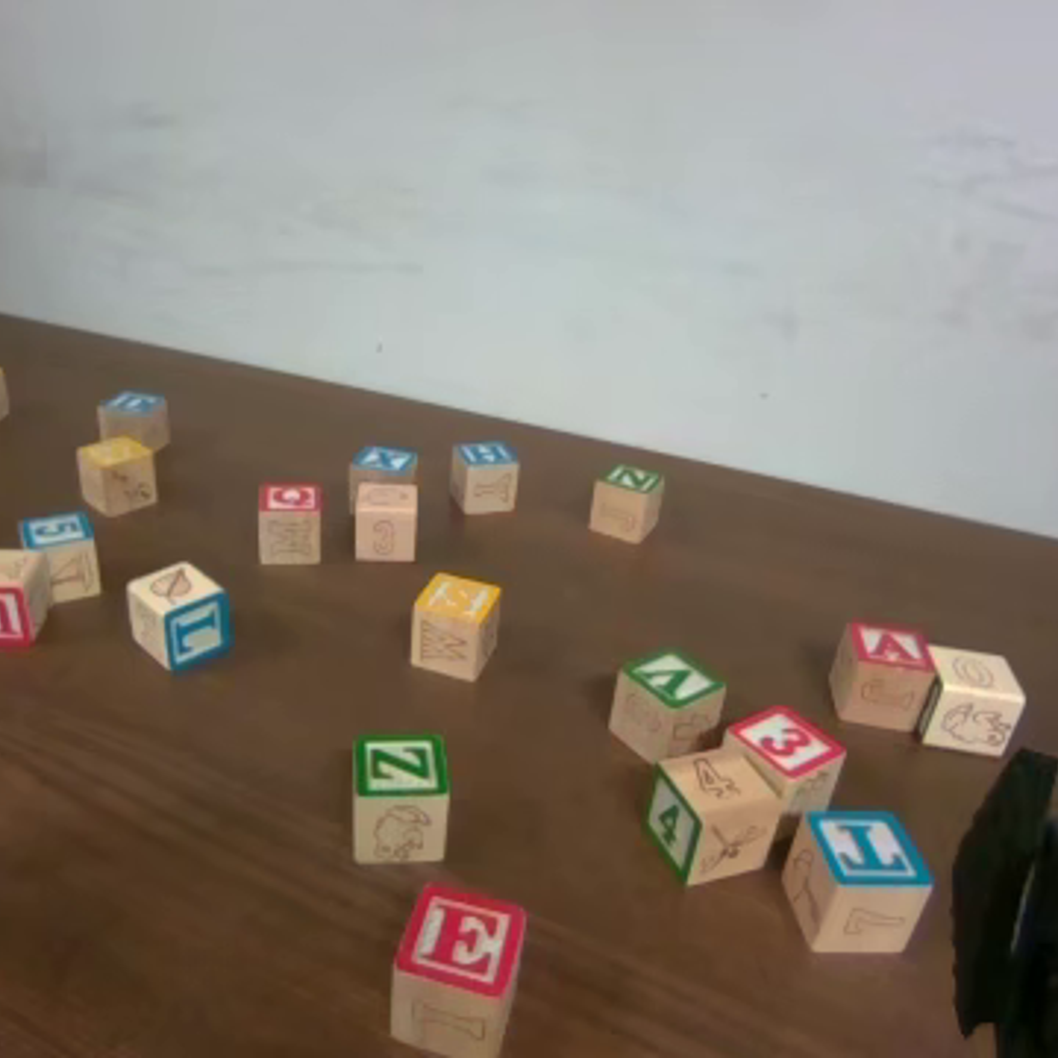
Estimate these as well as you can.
> Range to the cube @ column 856, row 880?
28.3 cm
> Does the cube @ column 856, row 880 have a width larger than 9.9 cm? (yes/no)
No
